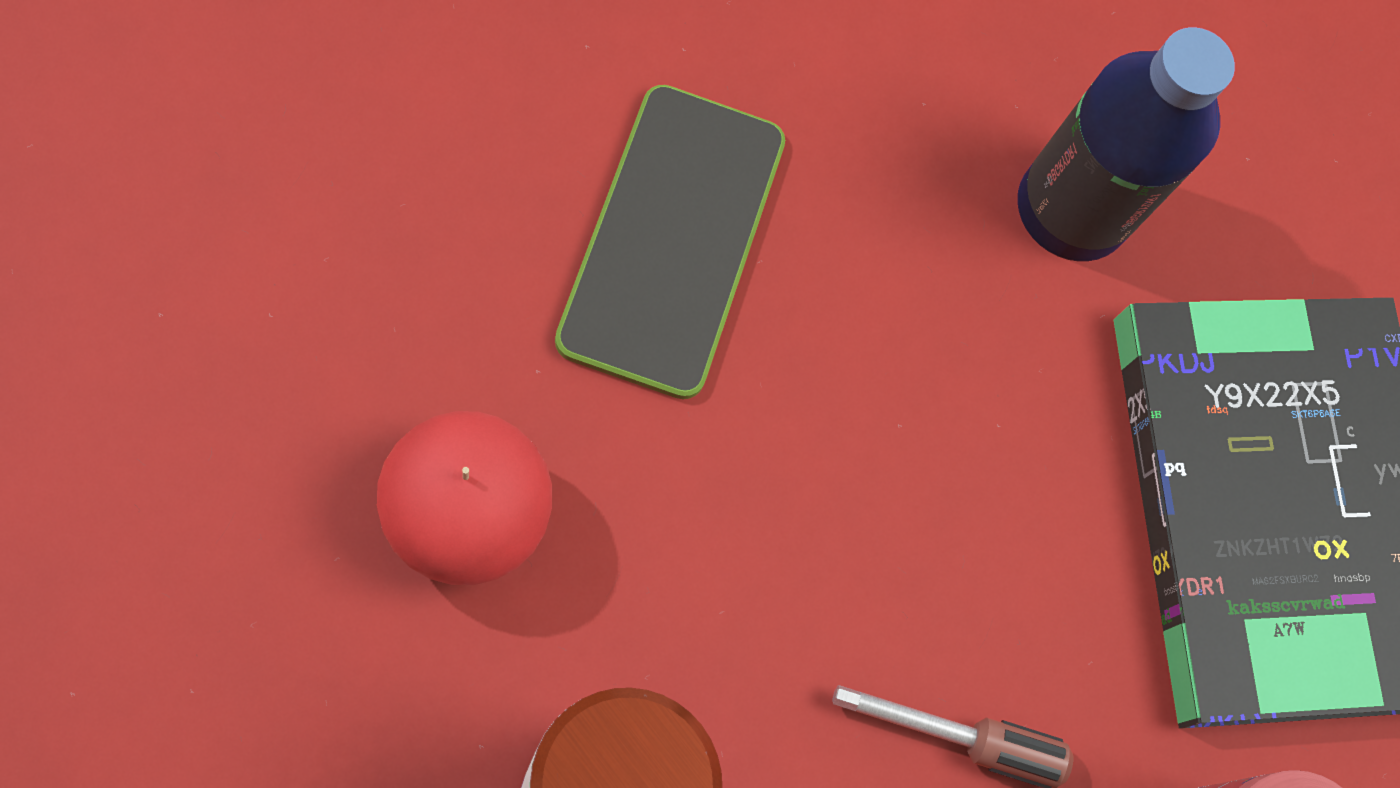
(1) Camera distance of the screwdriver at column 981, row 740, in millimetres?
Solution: approximately 689 millimeters
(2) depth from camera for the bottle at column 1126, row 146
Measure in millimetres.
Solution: approximately 689 millimeters
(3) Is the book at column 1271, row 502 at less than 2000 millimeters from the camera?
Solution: yes
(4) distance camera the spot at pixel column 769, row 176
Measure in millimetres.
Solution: approximately 767 millimeters
